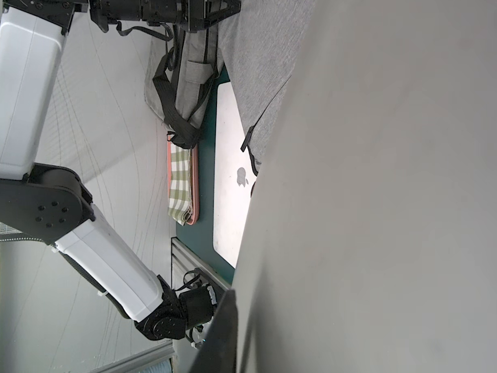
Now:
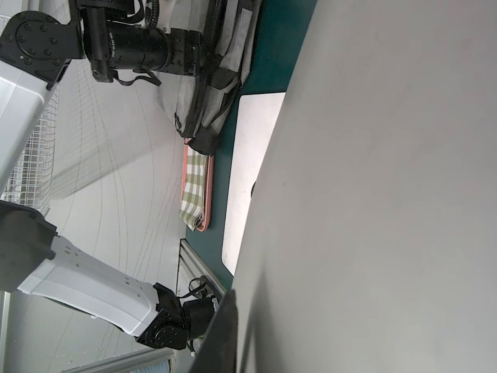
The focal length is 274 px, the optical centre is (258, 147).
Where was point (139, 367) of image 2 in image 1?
[140, 370]
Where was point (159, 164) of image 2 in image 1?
[143, 164]
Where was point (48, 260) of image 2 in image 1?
moved
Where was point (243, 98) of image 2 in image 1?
[221, 87]
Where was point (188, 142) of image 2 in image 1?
[171, 139]
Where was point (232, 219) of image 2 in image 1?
[220, 206]
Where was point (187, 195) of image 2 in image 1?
[174, 192]
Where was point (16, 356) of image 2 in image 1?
out of view
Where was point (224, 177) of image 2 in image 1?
[209, 168]
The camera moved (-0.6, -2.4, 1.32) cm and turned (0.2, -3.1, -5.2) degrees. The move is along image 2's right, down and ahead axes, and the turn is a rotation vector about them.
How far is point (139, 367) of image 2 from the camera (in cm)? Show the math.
Match in image 1: (140, 370)
Lens distortion: small, but non-square pixels can throw off triangulation
Depth ≈ 77.2 cm
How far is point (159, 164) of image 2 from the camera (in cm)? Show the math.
Match in image 1: (143, 164)
Lens distortion: small
Without the rotation = (143, 164) rotated by (-0.2, 3.1, 5.2) degrees = (159, 155)
Disparity in y = 155 − 164 = -9 px, too small to triangulate
Depth ≈ 77.3 cm
